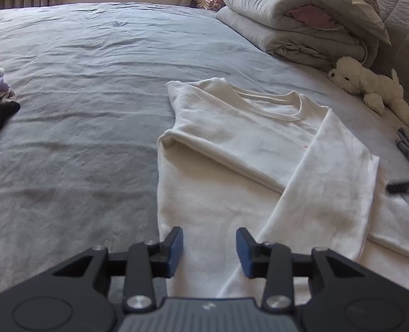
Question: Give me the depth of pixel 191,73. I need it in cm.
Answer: 40.0 cm from the camera.

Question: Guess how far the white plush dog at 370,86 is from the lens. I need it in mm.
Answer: Its depth is about 551 mm.

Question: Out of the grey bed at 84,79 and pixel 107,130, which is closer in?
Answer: Closer: pixel 107,130

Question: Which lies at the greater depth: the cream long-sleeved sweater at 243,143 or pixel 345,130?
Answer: The more distant is pixel 345,130.

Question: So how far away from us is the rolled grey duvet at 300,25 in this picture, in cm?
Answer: The camera is 61.6 cm from the rolled grey duvet at 300,25.

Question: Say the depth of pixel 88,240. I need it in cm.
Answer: The depth is 14.7 cm.

